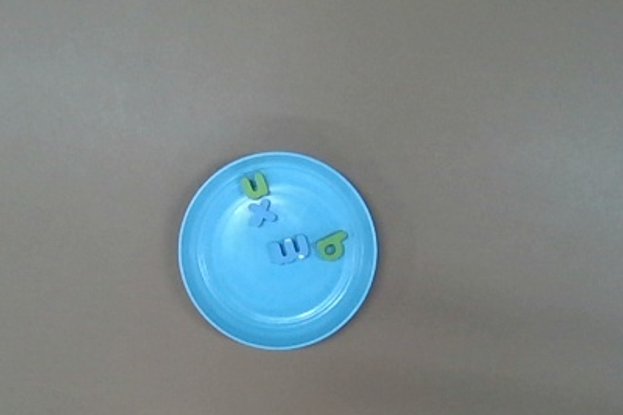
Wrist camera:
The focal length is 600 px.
Planning a pinch grasp: is the sky blue plate narrower than the 30 centimeters finger gap? Answer: Yes.
